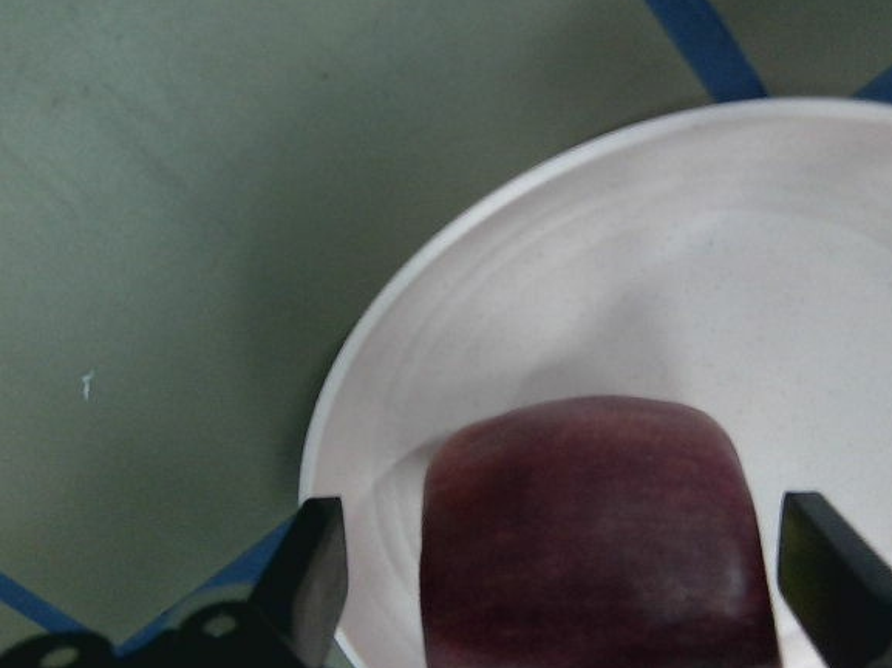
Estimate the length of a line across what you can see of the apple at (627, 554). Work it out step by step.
True size ≈ 5.9 cm
Edge pixels: (421, 554), (761, 554)
Apparent size = 761 - 421 = 340 px
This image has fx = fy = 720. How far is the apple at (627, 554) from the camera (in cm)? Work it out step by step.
Distance from the camera = focal length × true size / apparent size = 720 × 5.9 / 340 = 12.5 cm
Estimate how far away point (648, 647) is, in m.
0.114
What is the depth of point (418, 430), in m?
0.177
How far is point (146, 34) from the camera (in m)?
0.145
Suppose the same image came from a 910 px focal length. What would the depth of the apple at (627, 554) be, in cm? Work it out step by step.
Distance from the camera = focal length × true size / apparent size = 910 × 5.9 / 340 = 15.8 cm
